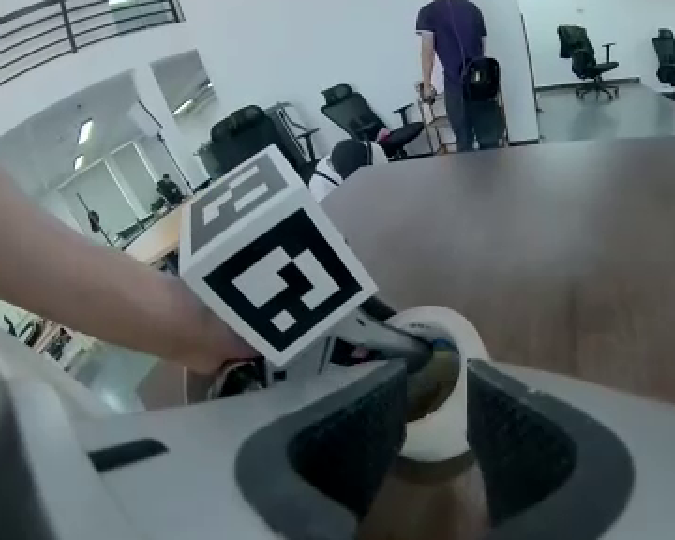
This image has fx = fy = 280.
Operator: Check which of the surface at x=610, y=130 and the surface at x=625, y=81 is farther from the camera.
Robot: the surface at x=625, y=81
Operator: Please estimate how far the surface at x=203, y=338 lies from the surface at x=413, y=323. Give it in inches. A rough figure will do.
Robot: 6 inches
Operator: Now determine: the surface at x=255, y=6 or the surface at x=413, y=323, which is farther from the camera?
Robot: the surface at x=255, y=6
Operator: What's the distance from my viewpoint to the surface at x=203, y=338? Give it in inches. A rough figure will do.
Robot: 7 inches
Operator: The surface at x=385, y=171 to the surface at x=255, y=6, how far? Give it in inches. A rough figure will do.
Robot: 131 inches
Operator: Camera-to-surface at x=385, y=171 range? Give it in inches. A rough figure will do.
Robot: 30 inches
